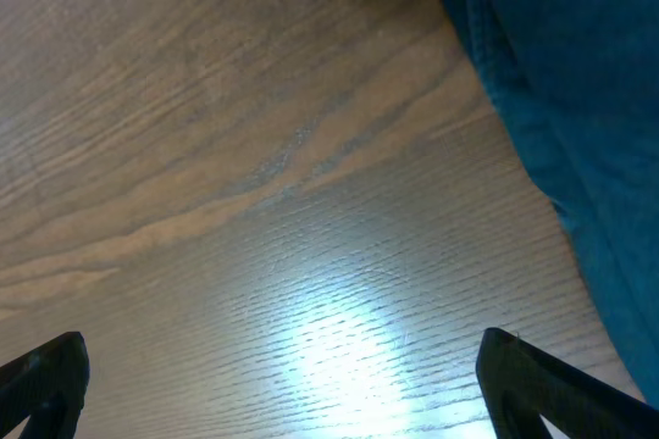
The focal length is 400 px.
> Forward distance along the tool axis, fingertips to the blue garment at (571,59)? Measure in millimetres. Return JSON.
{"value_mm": 114}
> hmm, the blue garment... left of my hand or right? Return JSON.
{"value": "right"}
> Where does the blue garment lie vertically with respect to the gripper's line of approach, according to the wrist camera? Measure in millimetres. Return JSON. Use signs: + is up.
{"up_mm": 63}
